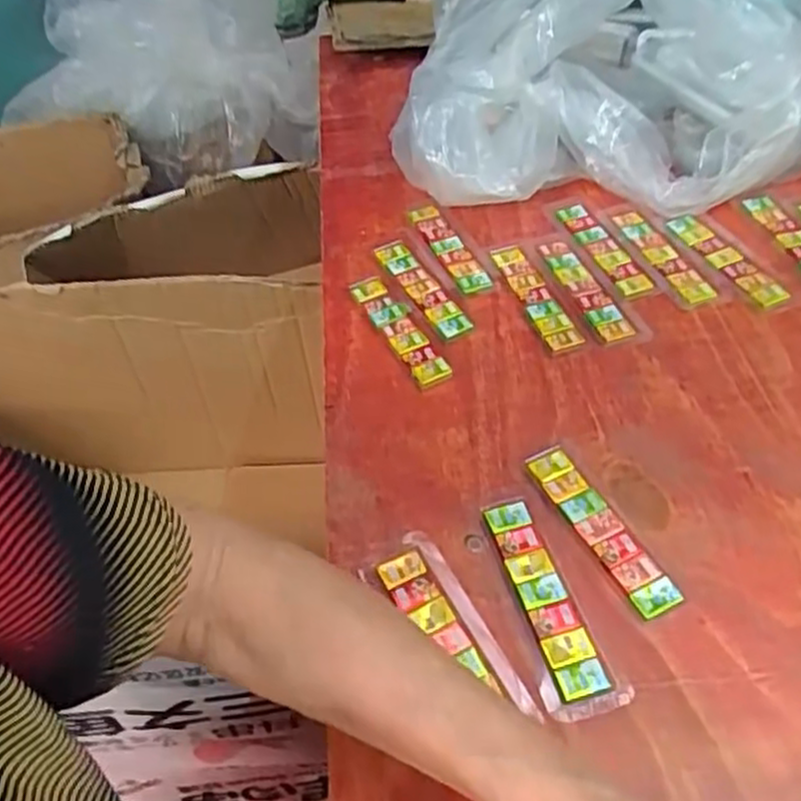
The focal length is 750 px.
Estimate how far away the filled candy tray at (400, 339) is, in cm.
56.7
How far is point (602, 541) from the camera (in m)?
0.440
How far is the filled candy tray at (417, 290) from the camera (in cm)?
59.2
